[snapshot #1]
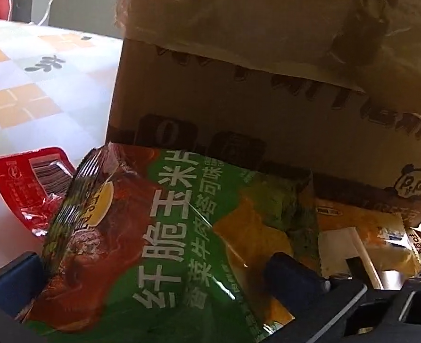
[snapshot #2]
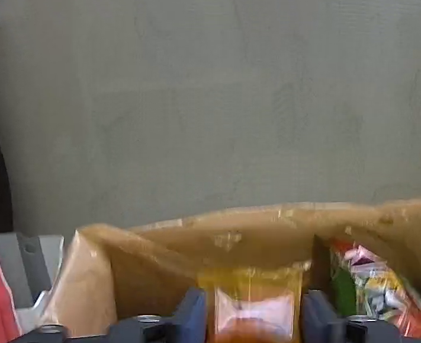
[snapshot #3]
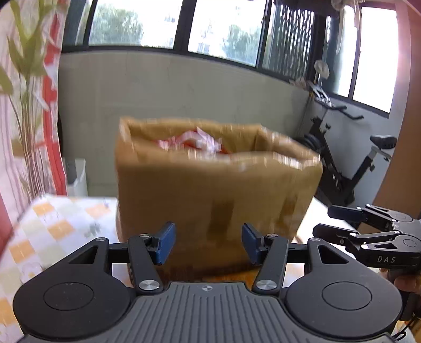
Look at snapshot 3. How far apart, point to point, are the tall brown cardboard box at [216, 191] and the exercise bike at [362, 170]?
1443 mm.

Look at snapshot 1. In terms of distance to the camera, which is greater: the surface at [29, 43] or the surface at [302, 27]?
The surface at [29, 43].

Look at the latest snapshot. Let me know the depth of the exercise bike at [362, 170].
1145 mm.

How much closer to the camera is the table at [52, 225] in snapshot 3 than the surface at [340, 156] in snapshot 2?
1109 mm.

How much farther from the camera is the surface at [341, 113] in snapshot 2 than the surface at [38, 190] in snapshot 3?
947 mm.

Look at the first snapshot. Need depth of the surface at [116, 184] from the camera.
142 mm.

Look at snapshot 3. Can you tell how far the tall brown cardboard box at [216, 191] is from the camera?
216 mm.

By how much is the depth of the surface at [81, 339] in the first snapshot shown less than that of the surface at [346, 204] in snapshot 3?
1201 mm.

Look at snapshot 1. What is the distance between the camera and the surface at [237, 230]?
143 mm.

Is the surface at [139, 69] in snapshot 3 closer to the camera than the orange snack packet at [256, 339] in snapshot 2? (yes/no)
No.

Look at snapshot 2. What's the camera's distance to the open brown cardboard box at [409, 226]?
288 mm.

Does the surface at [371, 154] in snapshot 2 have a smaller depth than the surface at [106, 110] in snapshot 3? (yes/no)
No.

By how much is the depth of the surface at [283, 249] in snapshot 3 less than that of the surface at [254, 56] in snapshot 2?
1203 mm.

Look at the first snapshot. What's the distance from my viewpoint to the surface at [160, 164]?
154 mm.

